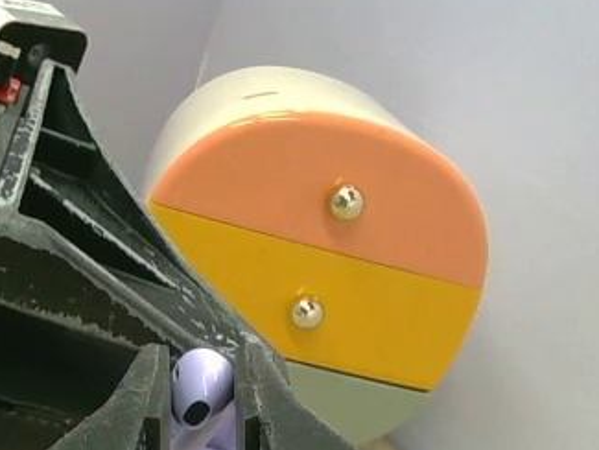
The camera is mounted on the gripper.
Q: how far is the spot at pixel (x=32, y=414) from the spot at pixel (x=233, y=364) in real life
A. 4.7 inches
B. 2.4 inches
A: B
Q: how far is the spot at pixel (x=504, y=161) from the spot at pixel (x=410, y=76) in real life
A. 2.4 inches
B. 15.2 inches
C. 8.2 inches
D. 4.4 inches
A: D
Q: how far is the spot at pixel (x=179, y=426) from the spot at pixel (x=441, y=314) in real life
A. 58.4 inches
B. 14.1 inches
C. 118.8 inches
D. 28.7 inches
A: B
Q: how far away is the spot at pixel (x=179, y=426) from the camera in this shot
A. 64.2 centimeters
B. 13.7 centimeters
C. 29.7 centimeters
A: B
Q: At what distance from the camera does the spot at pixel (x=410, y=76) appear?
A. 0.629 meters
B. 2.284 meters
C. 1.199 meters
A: A
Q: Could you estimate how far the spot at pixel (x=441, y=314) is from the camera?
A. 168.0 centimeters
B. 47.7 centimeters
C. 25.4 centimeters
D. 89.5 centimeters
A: B
